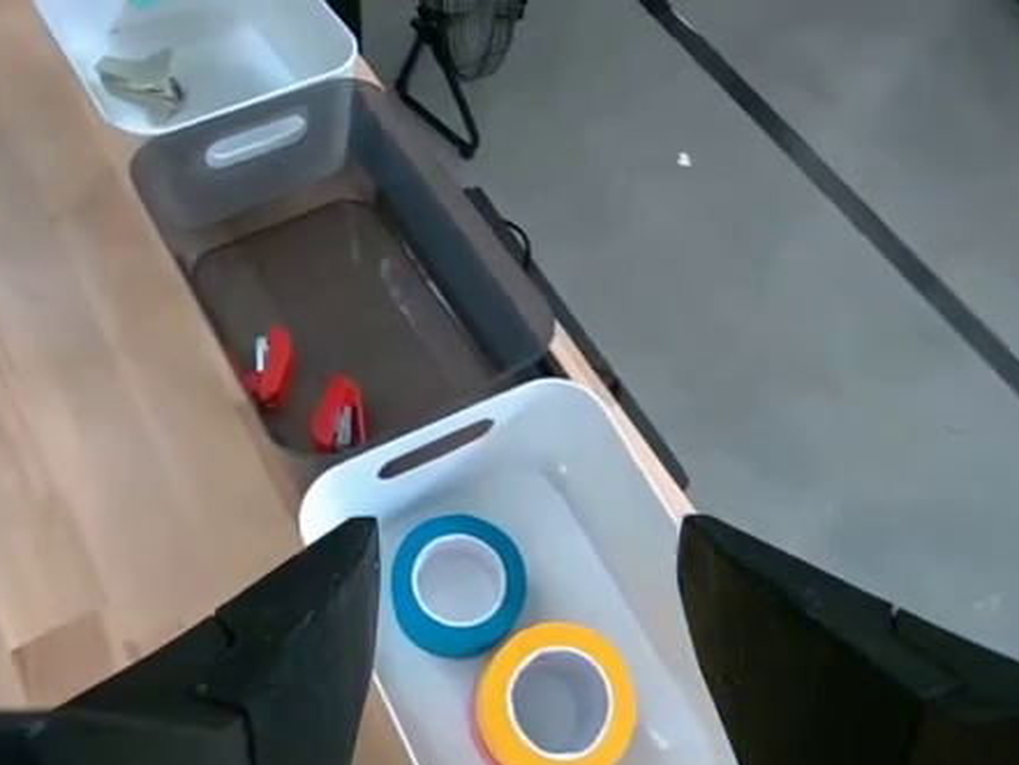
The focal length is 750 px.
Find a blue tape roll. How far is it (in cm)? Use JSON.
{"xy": [458, 639], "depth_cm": 32.5}
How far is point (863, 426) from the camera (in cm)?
148.2
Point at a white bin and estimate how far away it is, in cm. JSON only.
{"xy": [544, 477], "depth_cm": 38.1}
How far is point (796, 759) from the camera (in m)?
0.075
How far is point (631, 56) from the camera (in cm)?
190.9
